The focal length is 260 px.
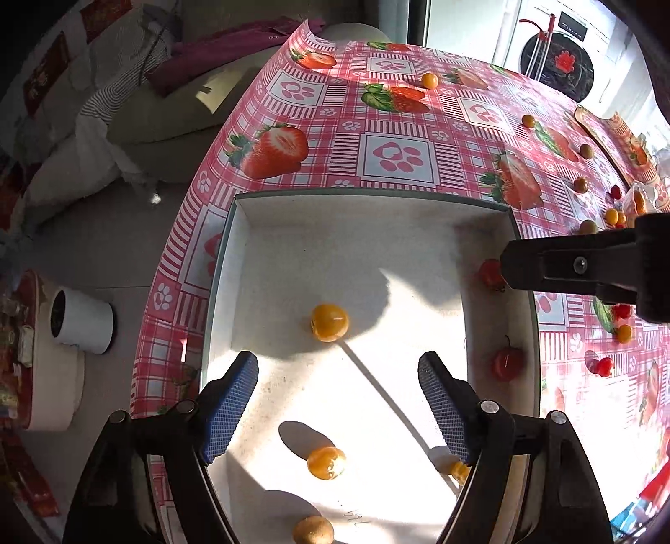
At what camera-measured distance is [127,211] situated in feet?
3.18

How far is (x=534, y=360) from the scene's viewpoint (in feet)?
0.42

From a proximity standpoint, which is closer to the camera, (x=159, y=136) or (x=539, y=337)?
(x=539, y=337)

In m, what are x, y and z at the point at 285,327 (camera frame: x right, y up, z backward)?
(-0.035, -0.029, -0.173)

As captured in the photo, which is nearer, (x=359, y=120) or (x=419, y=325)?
(x=419, y=325)

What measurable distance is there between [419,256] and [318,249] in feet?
0.25

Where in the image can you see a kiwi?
[313,530]

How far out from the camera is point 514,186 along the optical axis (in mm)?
207

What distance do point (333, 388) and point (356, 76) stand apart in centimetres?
39.9

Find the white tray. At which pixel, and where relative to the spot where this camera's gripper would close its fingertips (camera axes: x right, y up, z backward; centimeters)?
(235, 234), offset (-7.4, 7.1, -4.4)

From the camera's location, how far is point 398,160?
0.22 meters

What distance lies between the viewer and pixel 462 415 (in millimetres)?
69

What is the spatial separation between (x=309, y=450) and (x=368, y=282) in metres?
0.12

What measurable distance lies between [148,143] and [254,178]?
0.82 m

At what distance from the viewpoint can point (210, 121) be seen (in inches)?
23.03

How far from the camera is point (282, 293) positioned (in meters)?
0.18

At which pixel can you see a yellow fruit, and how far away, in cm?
(330, 322), 15.1 cm

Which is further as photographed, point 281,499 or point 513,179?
point 513,179

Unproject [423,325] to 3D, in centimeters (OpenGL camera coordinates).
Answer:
(5.9, -2.7, -16.8)

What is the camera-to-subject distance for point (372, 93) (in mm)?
268
